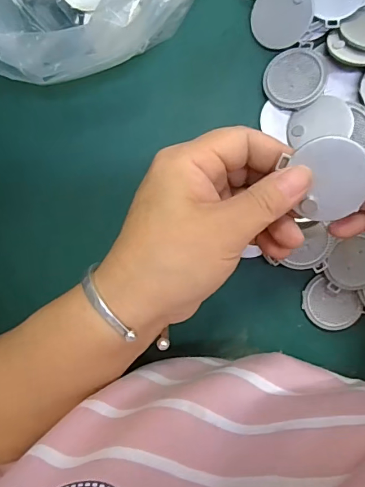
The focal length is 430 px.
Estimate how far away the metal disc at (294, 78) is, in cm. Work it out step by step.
Edge pixels: (262, 78), (327, 78)
Actual size ≈ 4.4 cm
Size in the image = 327 − 262 = 65 px
Distance from the camera = focal length × actual size / size in the image = 430 × 4.4 / 65 = 29.1 cm
